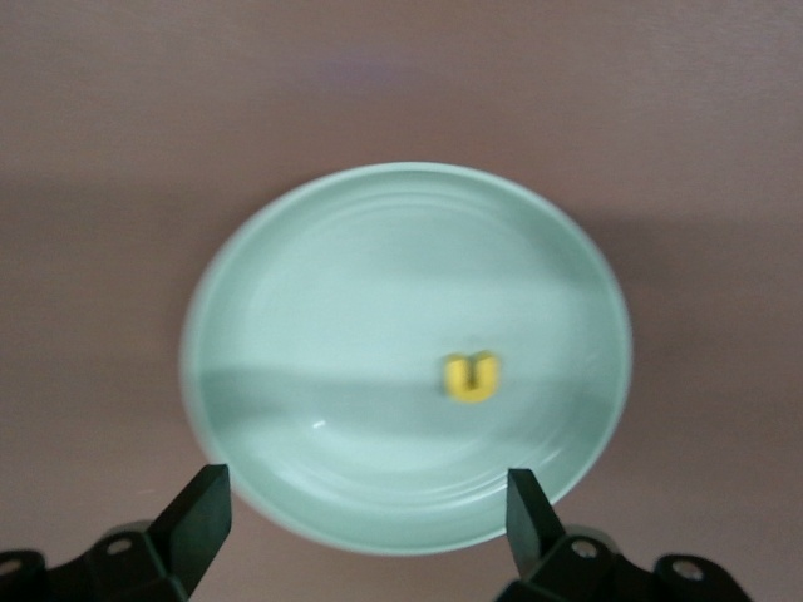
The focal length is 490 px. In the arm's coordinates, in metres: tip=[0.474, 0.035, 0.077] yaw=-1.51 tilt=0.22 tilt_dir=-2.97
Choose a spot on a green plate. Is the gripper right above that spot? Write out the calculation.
Green plate: at (333, 307)
Where the gripper would land: (376, 372)
Gap right in the picture ≈ -0.020 m
Gap up in the picture ≈ 0.034 m
Picture right, in the arm's axes = (cos(yaw), sin(yaw)) = (cos(-1.51), sin(-1.51)) = (0.061, -0.998)
Picture up, in the arm's axes = (-sin(yaw), cos(yaw)) = (0.998, 0.061)
Move = gap right · picture right + gap up · picture up = -0.020 · (0.061, -0.998) + 0.034 · (0.998, 0.061) = (0.033, 0.022) m
Goal = tip + move = (0.474, 0.035) + (0.033, 0.022) = (0.507, 0.057) m
Length of the move = √(0.033² + 0.022²) = 0.040 m
Lined up (within 0.02 m)? 0.040 ≥ 0.02, so no
